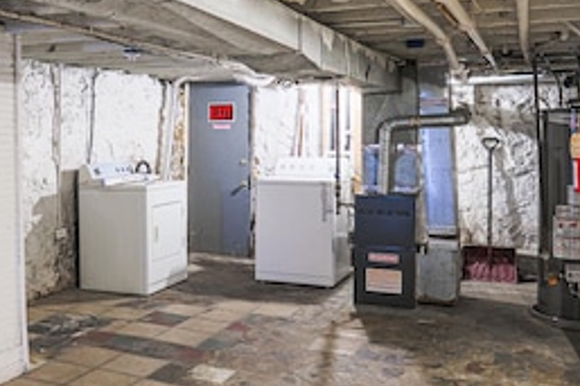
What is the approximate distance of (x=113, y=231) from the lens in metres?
5.34

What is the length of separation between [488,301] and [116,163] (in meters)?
3.26

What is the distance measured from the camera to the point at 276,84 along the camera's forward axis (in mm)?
6329

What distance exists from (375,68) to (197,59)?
4.94 feet

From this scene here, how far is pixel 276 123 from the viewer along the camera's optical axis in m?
7.16

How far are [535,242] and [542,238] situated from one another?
3.76 ft

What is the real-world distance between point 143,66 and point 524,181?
12.1 feet

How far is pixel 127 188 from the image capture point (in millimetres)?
5235

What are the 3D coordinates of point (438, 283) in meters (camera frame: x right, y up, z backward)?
(1.07, -0.66, -5.42)

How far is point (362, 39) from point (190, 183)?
2.92 meters

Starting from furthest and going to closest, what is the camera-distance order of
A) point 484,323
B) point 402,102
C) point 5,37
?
point 402,102
point 484,323
point 5,37

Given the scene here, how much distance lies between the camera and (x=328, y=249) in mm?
5756

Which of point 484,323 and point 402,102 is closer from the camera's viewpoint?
point 484,323

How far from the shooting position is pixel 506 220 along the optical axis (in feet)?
22.1

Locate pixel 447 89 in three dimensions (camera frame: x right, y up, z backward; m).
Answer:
(1.44, 1.01, -6.67)

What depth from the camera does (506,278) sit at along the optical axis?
6722mm

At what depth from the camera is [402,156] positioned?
236 inches

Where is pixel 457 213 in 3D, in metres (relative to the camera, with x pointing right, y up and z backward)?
(1.42, -0.15, -6.37)

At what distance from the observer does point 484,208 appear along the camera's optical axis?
22.3 ft

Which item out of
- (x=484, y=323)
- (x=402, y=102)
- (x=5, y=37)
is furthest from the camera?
(x=402, y=102)

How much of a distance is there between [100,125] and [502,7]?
3.43 m
